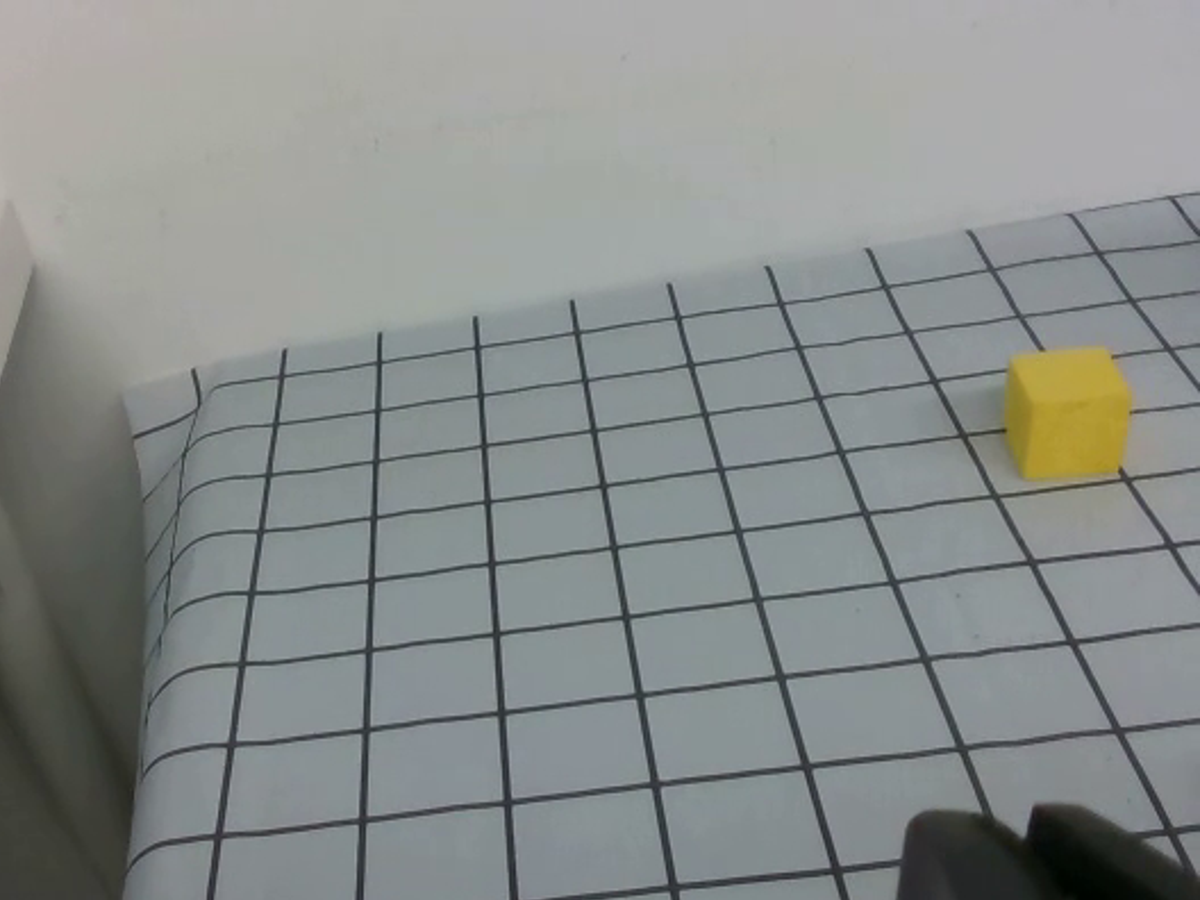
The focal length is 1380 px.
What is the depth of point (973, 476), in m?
0.587
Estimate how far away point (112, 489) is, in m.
0.801
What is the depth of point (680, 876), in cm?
45.4
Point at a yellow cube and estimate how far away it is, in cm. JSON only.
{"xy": [1067, 398], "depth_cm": 56.0}
